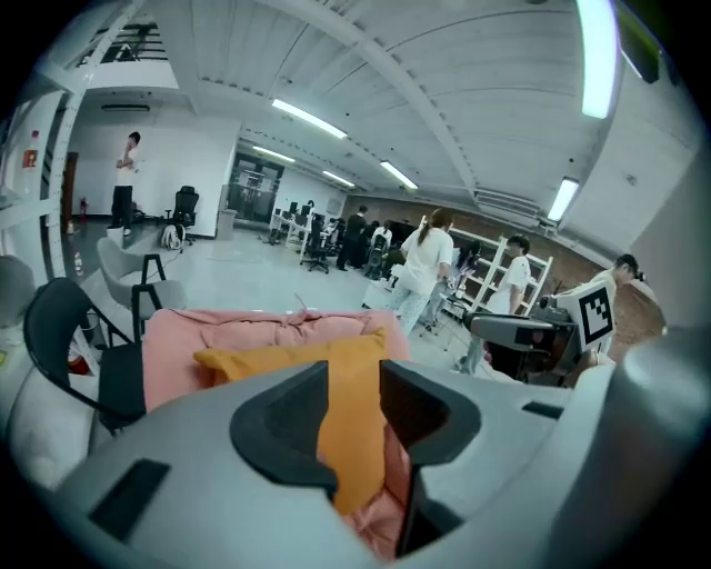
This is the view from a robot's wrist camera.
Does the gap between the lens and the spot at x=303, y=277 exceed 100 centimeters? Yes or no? yes
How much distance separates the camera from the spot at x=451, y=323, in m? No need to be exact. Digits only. 3.07
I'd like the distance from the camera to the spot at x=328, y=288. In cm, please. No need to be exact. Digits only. 290
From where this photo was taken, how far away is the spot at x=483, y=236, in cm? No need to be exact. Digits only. 335
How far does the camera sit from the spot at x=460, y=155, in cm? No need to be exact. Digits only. 206
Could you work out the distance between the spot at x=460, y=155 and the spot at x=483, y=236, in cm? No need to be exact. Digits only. 213
